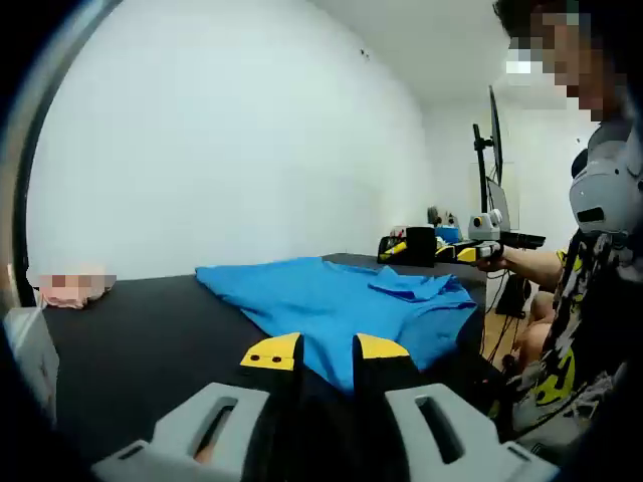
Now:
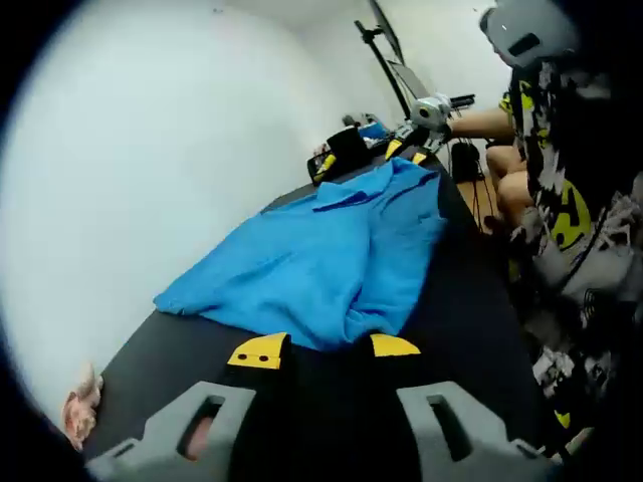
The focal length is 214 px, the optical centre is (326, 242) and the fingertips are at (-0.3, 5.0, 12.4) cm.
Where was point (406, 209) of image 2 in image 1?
[436, 323]
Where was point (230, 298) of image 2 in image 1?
[274, 315]
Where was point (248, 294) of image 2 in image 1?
[290, 321]
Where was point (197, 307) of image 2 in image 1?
[242, 304]
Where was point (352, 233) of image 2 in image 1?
[388, 321]
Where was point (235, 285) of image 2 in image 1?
[283, 308]
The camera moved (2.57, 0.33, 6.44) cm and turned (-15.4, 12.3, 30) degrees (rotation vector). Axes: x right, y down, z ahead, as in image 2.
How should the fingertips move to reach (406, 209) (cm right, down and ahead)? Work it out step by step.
Same point in image 1: (436, 323)
Lens distortion: too large to triangulate
Estimated depth ≈ 24.3 cm
Right of the camera ≈ 9.6 cm
Down from the camera ≈ -4.0 cm
Offset = (right, down, depth) - fingertips = (9.6, -4.0, 24.3) - (-0.3, 5.0, 12.4) = (9.9, -9.0, 11.9) cm
Would closing now pinch that exact spot? no
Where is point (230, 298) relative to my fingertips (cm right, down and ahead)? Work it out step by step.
Same point in image 1: (274, 315)
Lens distortion: too large to triangulate
Estimated depth ≈ 24.4 cm
Right of the camera ≈ -12.1 cm
Down from the camera ≈ 7.1 cm
Offset = (right, down, depth) - fingertips = (-12.1, 7.1, 24.4) - (-0.3, 5.0, 12.4) = (-11.8, 2.1, 12.0) cm
Would closing now pinch that exact spot? no
